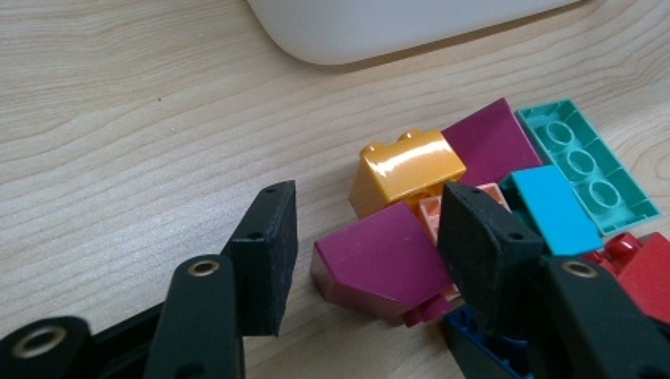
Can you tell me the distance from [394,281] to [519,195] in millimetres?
58

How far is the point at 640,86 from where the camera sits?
0.195 meters

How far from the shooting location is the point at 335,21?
138 millimetres

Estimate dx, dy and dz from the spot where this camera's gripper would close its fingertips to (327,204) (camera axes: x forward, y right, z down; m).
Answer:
(0.024, -0.013, -0.002)

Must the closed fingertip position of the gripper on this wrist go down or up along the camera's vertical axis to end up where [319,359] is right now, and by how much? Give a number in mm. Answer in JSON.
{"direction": "down", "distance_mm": 48}

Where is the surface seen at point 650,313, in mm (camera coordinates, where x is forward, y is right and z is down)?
(100, 92, 36)

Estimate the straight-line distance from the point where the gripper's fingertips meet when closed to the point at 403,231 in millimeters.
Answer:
22

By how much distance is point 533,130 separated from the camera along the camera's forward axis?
5.93 inches

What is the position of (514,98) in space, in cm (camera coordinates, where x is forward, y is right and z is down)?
(17.8, 9.3, -4.8)

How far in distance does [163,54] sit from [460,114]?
0.480ft

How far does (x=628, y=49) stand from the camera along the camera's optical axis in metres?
0.209

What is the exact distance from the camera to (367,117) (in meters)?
0.160

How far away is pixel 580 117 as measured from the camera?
0.519ft

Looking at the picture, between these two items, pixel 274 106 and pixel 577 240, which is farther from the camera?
pixel 274 106

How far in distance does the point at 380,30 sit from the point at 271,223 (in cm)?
11.2

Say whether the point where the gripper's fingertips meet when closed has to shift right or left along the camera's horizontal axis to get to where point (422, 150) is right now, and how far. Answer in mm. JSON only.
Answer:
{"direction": "right", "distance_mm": 20}

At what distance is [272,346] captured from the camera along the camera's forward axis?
4.42 inches

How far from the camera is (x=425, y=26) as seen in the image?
16.1cm

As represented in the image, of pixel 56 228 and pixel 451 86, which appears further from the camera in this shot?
pixel 451 86

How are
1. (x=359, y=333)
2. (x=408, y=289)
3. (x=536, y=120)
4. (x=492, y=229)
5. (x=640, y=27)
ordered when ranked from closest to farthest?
1. (x=492, y=229)
2. (x=408, y=289)
3. (x=359, y=333)
4. (x=536, y=120)
5. (x=640, y=27)

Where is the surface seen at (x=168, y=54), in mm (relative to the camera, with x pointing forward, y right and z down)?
(163, -80, -65)

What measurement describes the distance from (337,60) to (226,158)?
0.222ft

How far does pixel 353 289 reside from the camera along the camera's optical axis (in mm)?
96

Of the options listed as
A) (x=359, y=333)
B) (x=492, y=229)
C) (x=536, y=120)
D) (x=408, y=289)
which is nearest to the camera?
(x=492, y=229)

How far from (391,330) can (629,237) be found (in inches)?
3.42

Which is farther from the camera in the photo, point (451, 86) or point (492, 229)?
point (451, 86)

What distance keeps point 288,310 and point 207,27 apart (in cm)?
14.5
